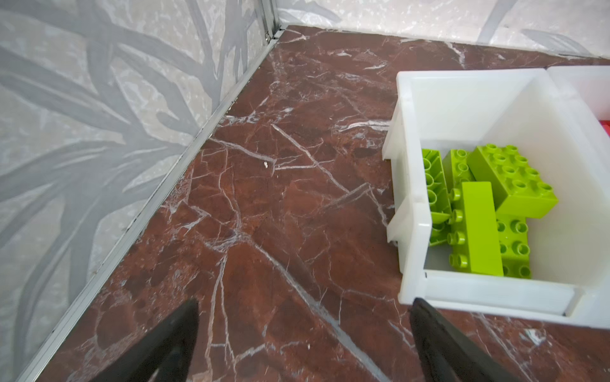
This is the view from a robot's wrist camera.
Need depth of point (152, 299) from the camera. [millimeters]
207 millimeters

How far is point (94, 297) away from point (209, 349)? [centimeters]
13.5 centimeters

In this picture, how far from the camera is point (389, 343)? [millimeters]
172 millimeters

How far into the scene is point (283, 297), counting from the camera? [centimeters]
19.5 centimeters

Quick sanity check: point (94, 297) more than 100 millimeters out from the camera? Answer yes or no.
Yes

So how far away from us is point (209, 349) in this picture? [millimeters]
183 millimeters

